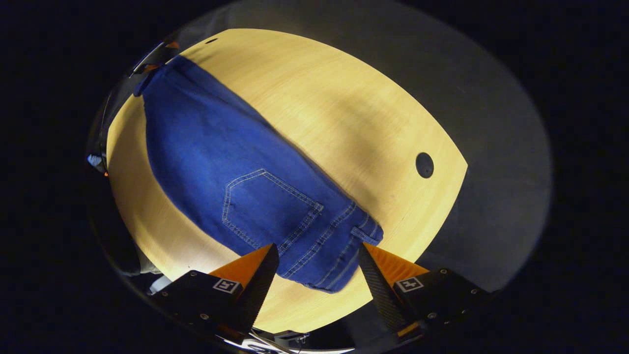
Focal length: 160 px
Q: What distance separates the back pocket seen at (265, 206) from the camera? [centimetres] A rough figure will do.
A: 21 cm or so.
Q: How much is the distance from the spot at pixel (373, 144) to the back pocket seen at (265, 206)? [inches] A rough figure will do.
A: About 9 in apart.
